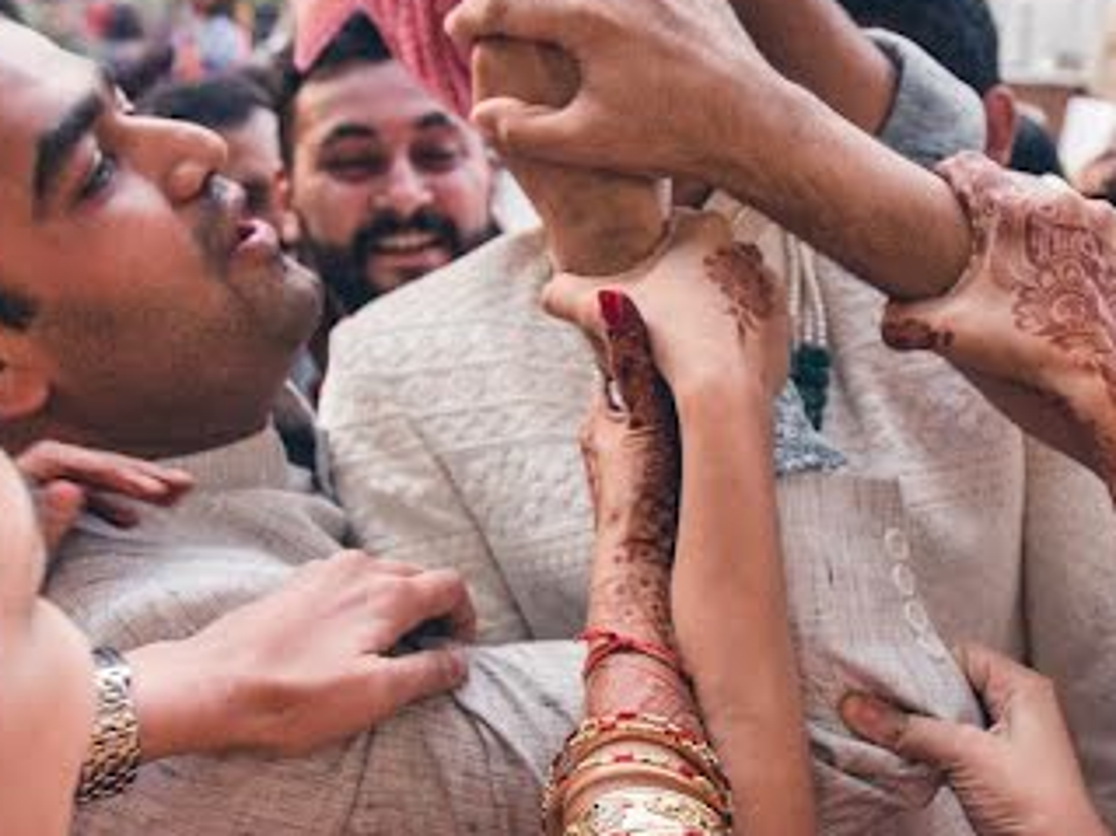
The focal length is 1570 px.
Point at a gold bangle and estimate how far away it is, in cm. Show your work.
Location: (638, 774)
Opposite edges: (544, 792), (722, 781)
Size in the image = √((722 − 544)² + (792 − 781)²) = 178 px
Real size ≈ 6.4 cm
Distance = focal length × real size ÷ size in the image = 1570 × 6.4 ÷ 178 = 56.4 cm
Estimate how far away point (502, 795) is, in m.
0.628
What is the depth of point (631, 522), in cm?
63.1
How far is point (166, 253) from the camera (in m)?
0.788
